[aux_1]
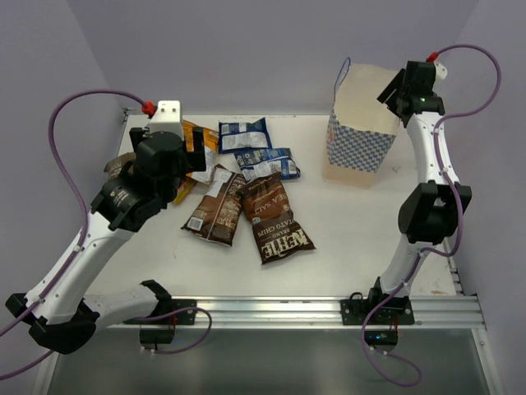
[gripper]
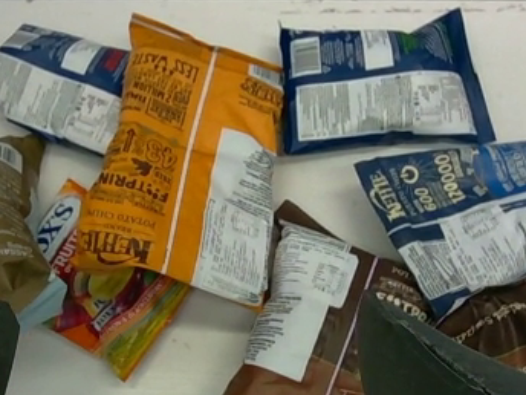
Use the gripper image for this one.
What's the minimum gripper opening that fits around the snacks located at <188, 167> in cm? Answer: The true width of the snacks located at <188, 167> is 13.3cm.
